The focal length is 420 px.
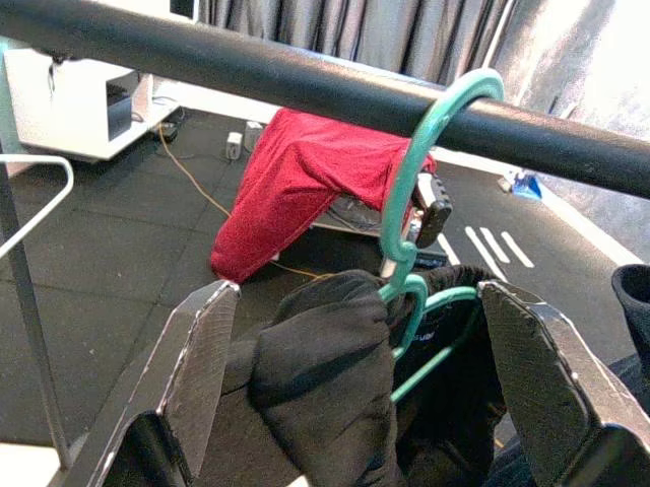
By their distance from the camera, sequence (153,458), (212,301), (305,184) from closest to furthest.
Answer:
(153,458)
(212,301)
(305,184)

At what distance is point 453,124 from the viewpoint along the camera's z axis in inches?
5.35

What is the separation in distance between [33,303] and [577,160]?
62.5cm

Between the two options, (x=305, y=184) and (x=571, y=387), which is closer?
(x=571, y=387)

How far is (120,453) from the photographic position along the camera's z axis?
63mm

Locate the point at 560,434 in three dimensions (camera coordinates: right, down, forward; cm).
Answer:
(4.0, 3.4, 7.2)

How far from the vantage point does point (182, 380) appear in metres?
0.073

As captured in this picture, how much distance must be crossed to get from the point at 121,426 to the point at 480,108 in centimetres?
13.0

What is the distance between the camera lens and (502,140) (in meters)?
0.138

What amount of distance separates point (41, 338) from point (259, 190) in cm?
79.5

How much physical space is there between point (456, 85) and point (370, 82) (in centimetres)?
2.7

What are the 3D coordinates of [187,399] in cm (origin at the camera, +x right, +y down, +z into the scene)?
(-2.5, 2.8, 7.5)

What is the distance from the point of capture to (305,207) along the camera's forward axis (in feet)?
3.978

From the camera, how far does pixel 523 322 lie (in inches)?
3.47

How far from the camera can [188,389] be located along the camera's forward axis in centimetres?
7.6

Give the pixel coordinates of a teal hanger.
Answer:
(392, 225)

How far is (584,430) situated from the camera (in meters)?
0.067

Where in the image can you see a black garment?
(326, 376)

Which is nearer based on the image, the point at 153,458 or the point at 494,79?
the point at 153,458
